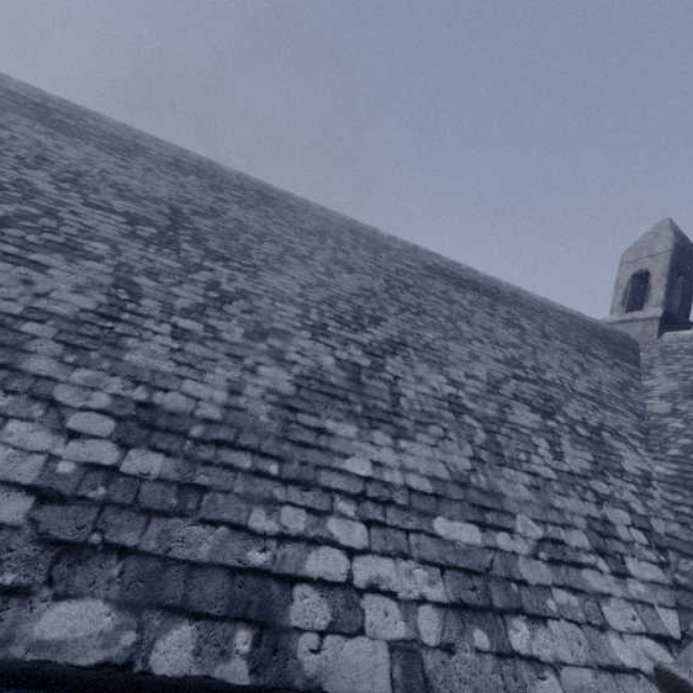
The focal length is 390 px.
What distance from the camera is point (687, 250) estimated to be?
1204 cm

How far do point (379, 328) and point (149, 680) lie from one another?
4845 mm

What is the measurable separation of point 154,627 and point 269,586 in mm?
756

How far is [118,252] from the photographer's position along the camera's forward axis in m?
5.07

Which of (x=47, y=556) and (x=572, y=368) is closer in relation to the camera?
(x=47, y=556)

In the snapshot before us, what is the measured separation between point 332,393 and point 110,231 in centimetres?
380

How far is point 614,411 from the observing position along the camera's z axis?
293 inches

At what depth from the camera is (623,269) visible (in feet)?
43.3

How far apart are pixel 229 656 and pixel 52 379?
2.60 metres

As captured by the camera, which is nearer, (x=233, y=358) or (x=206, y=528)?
(x=206, y=528)

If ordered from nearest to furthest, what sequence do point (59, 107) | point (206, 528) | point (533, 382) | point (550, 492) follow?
point (206, 528), point (550, 492), point (533, 382), point (59, 107)

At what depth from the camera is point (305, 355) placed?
4955 mm

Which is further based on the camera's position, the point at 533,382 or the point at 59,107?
the point at 59,107

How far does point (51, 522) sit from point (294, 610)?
174 centimetres

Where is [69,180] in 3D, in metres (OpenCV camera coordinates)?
(-4.26, -2.55, 6.08)

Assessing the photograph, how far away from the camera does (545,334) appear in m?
9.10

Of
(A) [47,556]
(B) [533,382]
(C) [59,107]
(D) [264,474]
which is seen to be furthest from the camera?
(C) [59,107]

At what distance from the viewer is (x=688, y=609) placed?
420 cm

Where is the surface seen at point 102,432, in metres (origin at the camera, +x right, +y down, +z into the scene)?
(-1.97, 0.70, 3.16)

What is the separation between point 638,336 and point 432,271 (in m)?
7.15

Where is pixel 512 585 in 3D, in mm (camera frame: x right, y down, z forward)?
(1545, 2225, 3648)

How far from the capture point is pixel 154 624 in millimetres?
2371

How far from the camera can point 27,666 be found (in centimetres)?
203
